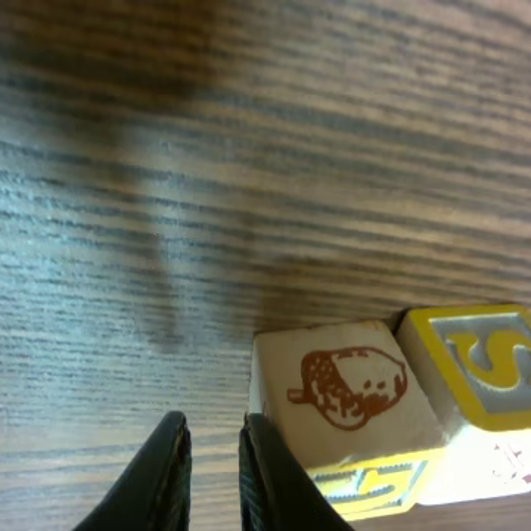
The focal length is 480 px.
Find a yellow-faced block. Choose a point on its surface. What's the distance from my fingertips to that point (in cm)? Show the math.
Where the fingertips would meet: pixel (211, 439), depth ≈ 9.5 cm
Yellow-faced block: pixel (522, 413), depth ≈ 8.6 cm
Forward = object depth - fingertip depth = 8.6 - 9.5 = -0.9 cm
Right of the fingertips ≈ 5.6 cm
Down from the fingertips ≈ -0.8 cm
Distance = sqrt(forward^2 + right^2 + down^2) = sqrt((-0.9)^2 + 5.6^2 + (-0.8)^2) = 5.7 cm
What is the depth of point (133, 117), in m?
0.067
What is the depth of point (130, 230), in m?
0.080
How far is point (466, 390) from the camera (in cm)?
8.9
